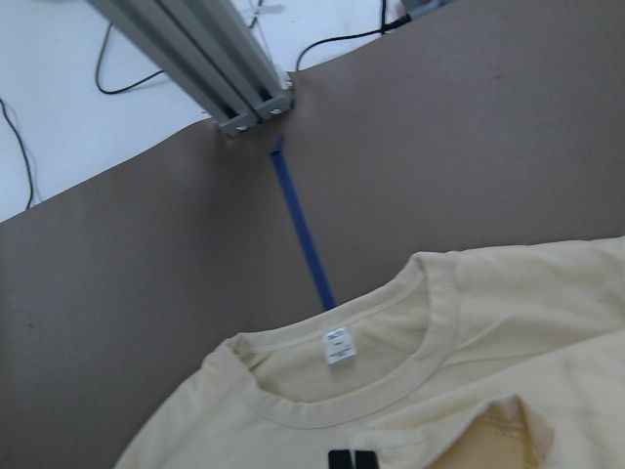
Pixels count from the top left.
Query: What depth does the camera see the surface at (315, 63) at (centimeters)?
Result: 51.3cm.
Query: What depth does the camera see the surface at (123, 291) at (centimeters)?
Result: 39.9cm.
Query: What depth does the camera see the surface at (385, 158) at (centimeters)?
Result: 35.7cm.
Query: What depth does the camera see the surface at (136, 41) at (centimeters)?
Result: 27.6cm.
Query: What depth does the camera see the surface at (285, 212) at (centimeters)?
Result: 37.1cm.
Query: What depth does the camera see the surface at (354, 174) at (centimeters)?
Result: 36.1cm.
